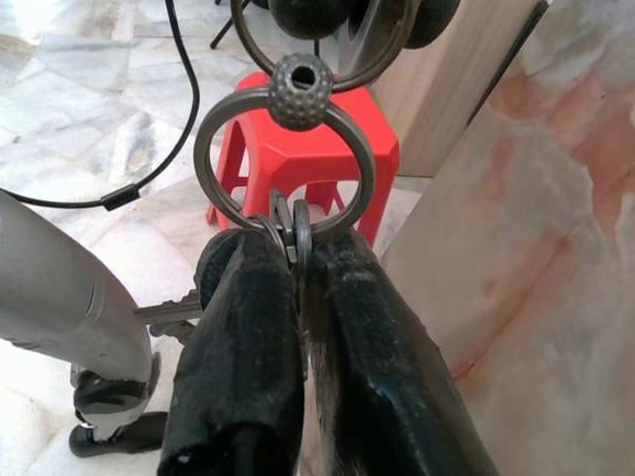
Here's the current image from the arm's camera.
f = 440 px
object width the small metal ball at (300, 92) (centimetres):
1
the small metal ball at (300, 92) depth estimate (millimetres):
71
